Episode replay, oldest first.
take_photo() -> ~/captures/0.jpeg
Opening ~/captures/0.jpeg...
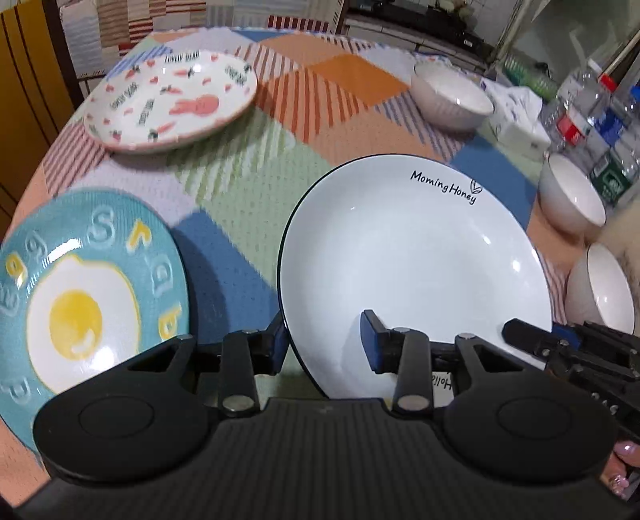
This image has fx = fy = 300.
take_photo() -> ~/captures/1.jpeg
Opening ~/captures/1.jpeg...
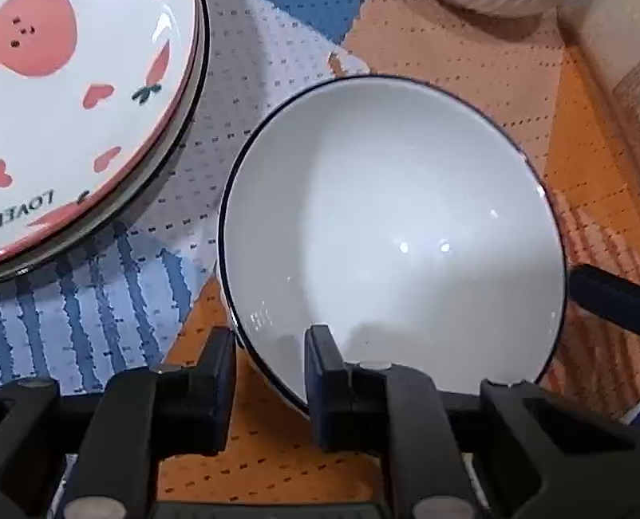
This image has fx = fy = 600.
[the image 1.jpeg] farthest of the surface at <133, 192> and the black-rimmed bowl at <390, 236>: the black-rimmed bowl at <390, 236>
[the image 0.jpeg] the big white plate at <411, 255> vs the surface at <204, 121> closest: the big white plate at <411, 255>
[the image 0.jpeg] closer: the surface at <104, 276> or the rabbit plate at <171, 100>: the surface at <104, 276>
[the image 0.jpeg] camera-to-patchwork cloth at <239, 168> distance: 25.8cm
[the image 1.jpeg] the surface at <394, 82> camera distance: 19.1cm
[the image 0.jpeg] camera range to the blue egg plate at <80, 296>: 16.3cm
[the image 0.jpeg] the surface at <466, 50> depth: 111.2cm
